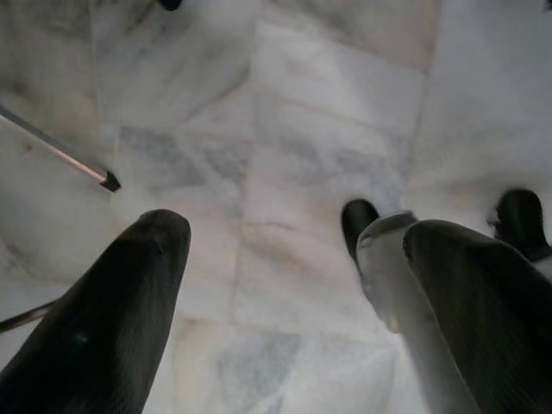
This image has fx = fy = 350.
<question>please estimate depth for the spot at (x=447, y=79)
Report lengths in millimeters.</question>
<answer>~598 mm</answer>
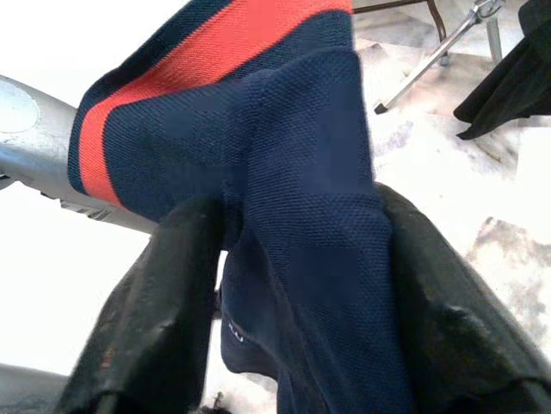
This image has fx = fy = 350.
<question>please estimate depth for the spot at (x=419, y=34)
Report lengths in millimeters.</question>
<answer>~1204 mm</answer>
